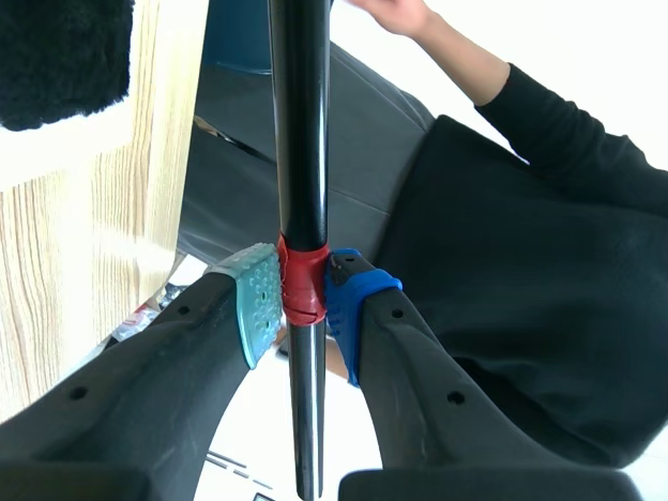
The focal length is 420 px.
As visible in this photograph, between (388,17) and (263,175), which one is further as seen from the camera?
(263,175)

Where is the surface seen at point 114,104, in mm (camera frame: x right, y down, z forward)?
(-111, -74, 212)

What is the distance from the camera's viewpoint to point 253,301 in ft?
0.353

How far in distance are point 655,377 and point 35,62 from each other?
26.71 inches

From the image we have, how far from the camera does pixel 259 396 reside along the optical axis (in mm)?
2095

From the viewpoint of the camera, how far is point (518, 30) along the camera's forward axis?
47.81 inches

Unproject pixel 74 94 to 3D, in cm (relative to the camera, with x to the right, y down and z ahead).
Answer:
(-11.5, -6.9, 18.6)

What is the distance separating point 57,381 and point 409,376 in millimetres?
470

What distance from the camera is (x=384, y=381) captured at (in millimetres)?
82

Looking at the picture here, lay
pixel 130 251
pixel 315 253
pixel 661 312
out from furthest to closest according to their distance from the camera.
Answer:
pixel 661 312 → pixel 130 251 → pixel 315 253

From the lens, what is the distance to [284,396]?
2.102 metres

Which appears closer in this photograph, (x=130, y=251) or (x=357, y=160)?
(x=130, y=251)

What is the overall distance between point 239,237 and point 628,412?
582 millimetres

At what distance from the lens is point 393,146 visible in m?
0.581

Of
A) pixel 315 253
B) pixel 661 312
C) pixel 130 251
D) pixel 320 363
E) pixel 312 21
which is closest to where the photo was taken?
pixel 312 21

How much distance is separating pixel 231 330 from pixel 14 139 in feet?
0.478

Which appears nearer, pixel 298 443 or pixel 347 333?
pixel 347 333

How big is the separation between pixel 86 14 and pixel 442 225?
1.538 ft

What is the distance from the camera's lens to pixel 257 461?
202.2 cm

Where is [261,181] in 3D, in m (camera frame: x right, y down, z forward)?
(-0.101, -0.097, 0.591)

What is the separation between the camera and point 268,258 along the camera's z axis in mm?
115

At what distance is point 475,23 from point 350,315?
1.392 meters

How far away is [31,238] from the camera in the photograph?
0.315 meters
